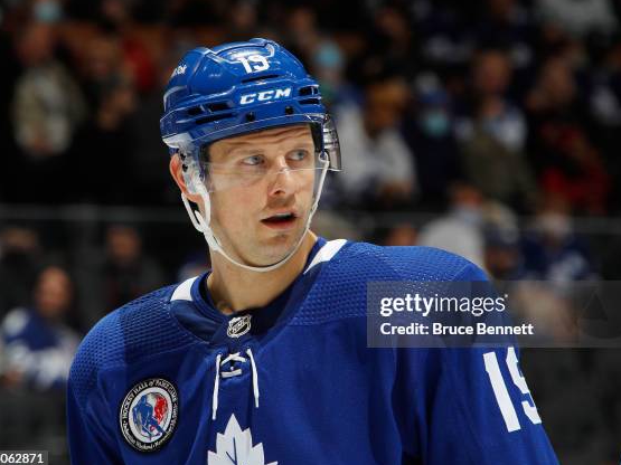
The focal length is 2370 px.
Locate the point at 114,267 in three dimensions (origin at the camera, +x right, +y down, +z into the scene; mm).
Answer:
(-904, 163, 10935)

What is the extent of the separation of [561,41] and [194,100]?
49.5 ft

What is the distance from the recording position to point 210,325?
4.24 m

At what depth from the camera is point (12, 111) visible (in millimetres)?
13966

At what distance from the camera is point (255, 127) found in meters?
3.99

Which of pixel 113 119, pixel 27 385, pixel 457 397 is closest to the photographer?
pixel 457 397

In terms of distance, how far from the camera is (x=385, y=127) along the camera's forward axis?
1535 cm

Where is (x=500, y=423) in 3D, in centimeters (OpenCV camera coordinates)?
(30, 30, 368)

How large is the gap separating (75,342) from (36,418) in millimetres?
1717

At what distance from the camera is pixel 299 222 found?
159 inches

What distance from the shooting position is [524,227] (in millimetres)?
11494

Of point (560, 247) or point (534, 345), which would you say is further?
point (560, 247)

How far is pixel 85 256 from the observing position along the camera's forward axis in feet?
36.6

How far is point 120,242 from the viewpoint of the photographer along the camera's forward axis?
1128cm

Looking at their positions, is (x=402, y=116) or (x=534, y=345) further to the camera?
(x=402, y=116)

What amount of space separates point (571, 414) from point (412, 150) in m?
7.63

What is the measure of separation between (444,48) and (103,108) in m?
4.68

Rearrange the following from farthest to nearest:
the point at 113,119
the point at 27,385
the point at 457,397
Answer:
the point at 113,119, the point at 27,385, the point at 457,397

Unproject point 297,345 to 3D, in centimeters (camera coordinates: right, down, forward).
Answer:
(-2, 19, 398)

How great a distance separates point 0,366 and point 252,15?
20.7 feet

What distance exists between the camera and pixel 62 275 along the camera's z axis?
11.0m

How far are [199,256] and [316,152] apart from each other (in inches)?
280
